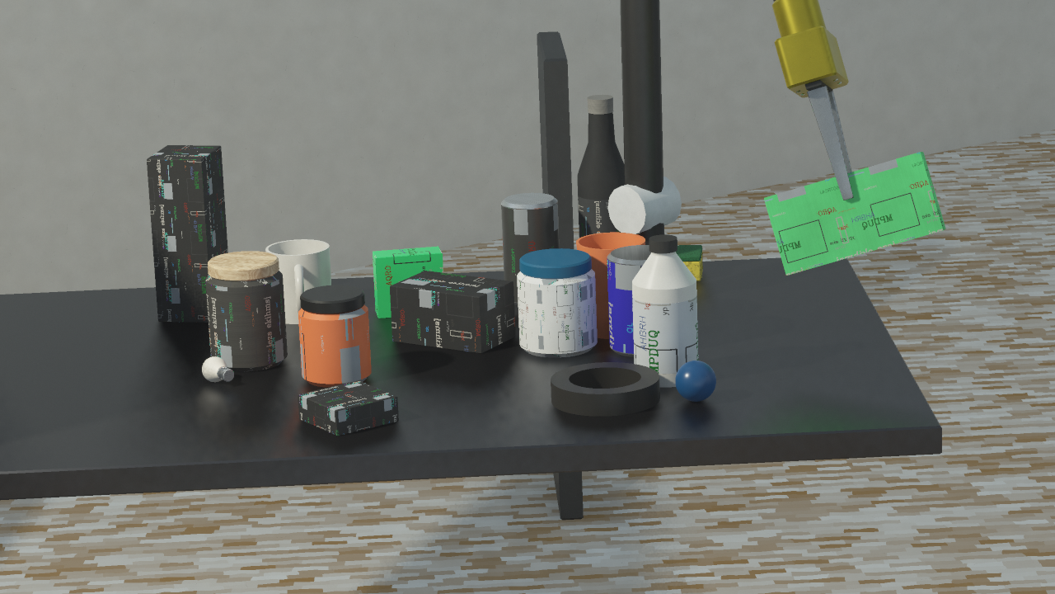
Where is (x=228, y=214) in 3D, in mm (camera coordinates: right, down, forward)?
(-654, -180, 6770)

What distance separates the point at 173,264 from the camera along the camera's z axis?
3.58 m

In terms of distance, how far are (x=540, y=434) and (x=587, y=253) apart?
33.9 cm

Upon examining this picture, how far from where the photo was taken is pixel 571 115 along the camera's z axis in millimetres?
7216

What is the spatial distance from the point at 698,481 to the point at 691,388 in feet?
7.45

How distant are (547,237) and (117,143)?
3.14m

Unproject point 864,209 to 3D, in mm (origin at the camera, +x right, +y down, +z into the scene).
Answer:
(364, -94, 3338)

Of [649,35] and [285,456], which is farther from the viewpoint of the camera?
[649,35]

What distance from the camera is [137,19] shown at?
655.2 centimetres

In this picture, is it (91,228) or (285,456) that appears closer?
(285,456)

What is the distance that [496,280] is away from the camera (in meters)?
3.47

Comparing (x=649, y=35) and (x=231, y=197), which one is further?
(x=231, y=197)

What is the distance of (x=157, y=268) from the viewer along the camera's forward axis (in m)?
3.59

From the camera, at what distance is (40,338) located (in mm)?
3554

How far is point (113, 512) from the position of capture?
5.42m

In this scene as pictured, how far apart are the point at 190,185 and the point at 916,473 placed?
87.84 inches

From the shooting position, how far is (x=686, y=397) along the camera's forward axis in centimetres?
321.7
